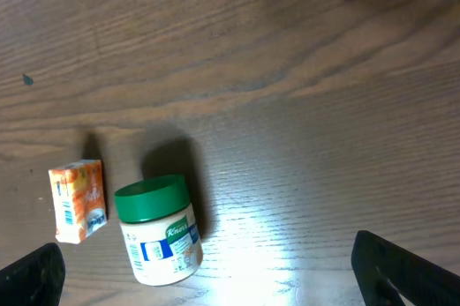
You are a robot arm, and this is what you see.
lateral gap from the gripper to the jar at x=153, y=202:
Left: 39 mm.
forward reach from the fingertips to the jar at x=153, y=202:
123 mm.
the orange packet at x=76, y=179 lateral side vs the fingertips:
Left.
fingertip plane to the orange packet at x=76, y=179:
169 mm.
